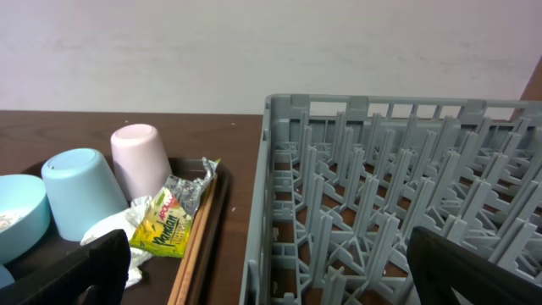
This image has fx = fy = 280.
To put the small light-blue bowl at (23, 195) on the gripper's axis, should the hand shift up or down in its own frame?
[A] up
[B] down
[B]
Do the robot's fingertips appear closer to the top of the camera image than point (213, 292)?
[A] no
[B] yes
[B]
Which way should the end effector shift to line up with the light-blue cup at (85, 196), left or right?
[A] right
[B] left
[B]
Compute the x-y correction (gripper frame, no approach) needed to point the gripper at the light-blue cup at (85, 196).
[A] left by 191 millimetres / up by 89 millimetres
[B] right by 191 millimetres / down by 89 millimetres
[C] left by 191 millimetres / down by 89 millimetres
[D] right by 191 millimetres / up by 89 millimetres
[C]
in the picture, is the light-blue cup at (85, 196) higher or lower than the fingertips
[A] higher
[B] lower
[A]
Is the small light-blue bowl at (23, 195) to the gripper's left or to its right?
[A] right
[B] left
[B]
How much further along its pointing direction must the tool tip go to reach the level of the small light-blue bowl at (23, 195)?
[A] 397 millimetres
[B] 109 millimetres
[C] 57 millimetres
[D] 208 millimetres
[D]
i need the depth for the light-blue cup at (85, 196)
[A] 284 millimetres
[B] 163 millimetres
[A]
